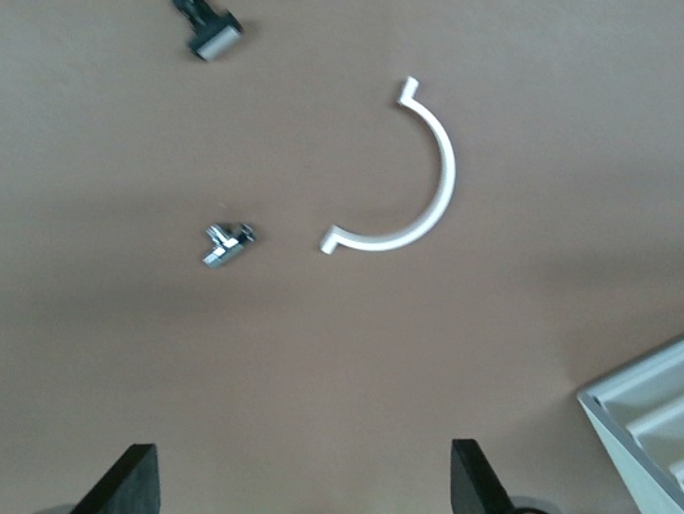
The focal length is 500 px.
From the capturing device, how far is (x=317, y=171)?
52.5cm

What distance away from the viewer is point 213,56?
48.6 centimetres

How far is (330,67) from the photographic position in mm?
496

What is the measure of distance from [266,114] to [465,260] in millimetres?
267

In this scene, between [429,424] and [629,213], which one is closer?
[629,213]

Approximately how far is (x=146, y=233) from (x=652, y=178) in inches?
21.69

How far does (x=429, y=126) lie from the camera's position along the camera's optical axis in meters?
0.515

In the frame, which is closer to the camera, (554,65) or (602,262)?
(554,65)

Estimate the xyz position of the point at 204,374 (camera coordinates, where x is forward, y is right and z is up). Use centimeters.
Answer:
(59.0, -16.4, -14.0)

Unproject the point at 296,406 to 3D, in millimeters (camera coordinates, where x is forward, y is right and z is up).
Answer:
(607, -55, -183)

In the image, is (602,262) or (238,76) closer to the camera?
(238,76)

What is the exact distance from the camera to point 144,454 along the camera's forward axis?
0.140 m

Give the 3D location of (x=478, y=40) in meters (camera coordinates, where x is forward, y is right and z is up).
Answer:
(0.494, 0.135, 0.213)

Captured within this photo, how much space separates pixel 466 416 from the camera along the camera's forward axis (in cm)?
62.0

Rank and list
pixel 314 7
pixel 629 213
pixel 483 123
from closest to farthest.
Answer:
pixel 314 7 < pixel 483 123 < pixel 629 213

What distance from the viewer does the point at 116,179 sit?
521mm

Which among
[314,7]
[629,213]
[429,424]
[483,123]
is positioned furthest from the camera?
[429,424]

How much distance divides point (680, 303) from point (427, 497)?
1.300ft

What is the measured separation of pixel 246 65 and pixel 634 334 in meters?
0.535

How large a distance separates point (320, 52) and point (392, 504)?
562mm

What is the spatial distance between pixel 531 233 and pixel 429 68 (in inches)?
8.26

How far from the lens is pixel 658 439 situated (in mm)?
505

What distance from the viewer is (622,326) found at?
590mm
